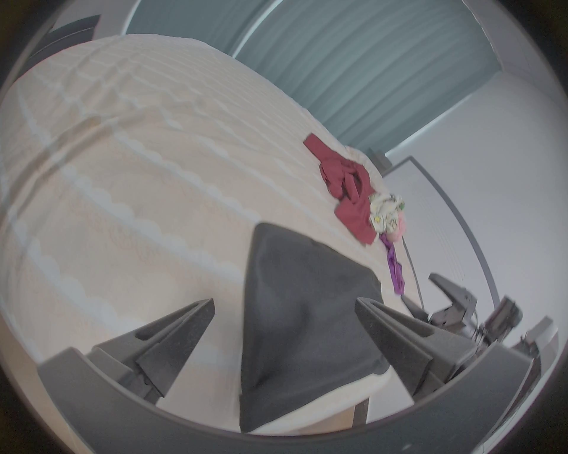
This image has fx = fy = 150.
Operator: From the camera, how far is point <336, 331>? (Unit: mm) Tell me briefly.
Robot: About 155 millimetres from the camera.
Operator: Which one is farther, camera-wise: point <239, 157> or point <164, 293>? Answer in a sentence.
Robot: The more distant is point <239, 157>.
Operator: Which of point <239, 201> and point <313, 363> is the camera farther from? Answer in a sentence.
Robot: Point <239, 201> is the more distant one.
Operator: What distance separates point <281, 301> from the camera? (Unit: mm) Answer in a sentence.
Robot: Its depth is about 137 millimetres.
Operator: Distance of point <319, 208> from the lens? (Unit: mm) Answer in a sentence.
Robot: I'd say 314 millimetres.
